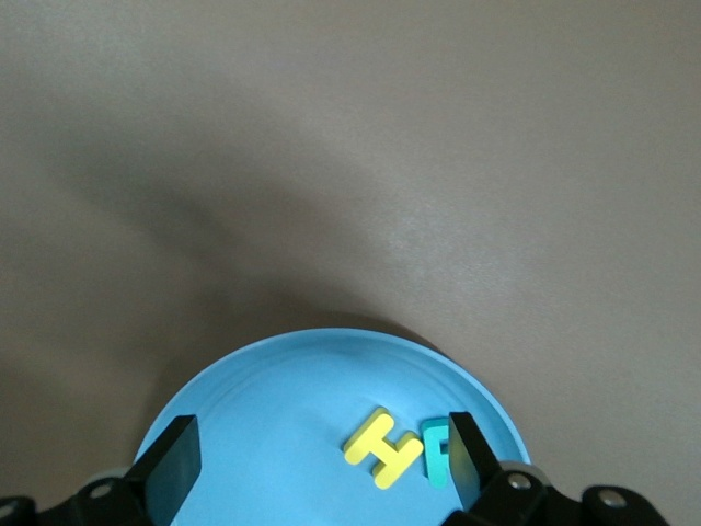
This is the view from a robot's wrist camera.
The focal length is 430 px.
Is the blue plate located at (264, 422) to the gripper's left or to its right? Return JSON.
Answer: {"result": "left"}
